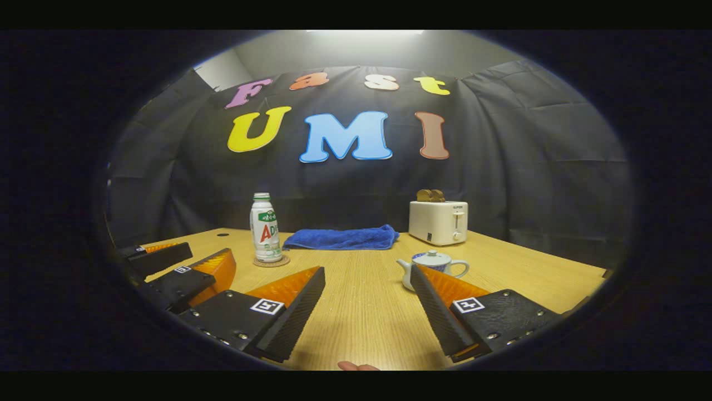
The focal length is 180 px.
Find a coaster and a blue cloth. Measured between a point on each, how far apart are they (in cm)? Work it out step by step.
Coaster: pixel (282, 260), depth ≈ 36.9 cm
Blue cloth: pixel (367, 238), depth ≈ 53.6 cm
Gap in the image plane ≈ 20.8 cm
Depth gap = 53.6 − 36.9 = 16.7 cm
Straight-line distance = √(gap in the image plane² + depth gap²) = √(20.8² + 16.7²) = 26.7 cm
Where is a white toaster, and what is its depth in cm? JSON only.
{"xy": [438, 218], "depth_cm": 46.8}
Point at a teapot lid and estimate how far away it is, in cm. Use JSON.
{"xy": [431, 258], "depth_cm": 24.2}
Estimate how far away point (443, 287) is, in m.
0.099
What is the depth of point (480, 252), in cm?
36.5
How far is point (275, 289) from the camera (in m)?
0.096
